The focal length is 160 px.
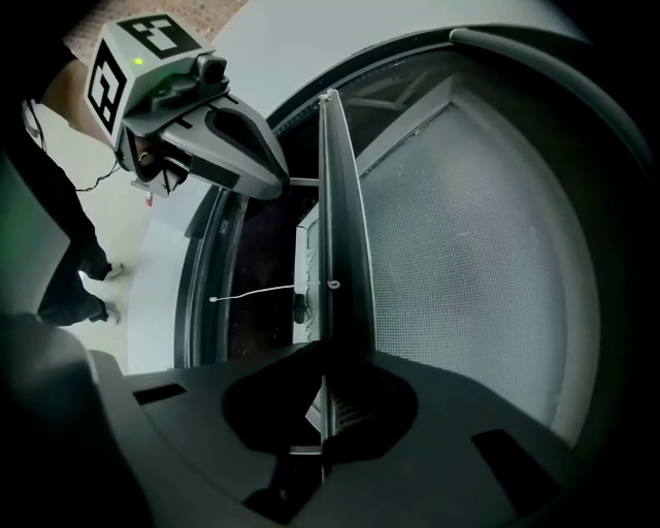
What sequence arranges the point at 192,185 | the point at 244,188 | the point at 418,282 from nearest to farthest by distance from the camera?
the point at 244,188
the point at 418,282
the point at 192,185

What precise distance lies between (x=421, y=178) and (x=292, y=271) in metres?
0.555

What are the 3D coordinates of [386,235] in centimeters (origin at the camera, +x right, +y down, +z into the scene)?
(13.0, -6.5, 33.2)

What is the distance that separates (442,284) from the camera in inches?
8.42

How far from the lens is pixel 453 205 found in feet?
0.692

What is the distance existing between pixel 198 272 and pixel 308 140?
1.604 ft

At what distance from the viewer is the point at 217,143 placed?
7.4cm

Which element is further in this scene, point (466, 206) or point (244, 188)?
point (466, 206)

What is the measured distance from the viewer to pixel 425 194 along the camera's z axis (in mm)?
259

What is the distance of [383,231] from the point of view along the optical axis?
0.341 m

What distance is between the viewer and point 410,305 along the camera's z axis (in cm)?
25.5

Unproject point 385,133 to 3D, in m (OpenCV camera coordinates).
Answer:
(0.141, -0.322, 0.304)

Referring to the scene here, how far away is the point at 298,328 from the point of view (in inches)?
23.17

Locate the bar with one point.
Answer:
(338, 226)

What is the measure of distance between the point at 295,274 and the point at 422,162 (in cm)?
57.5

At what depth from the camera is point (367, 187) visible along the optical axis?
0.411 meters

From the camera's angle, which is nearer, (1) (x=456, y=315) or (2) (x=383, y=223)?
(1) (x=456, y=315)

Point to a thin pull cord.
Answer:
(266, 290)

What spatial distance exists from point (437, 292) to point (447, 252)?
66 millimetres
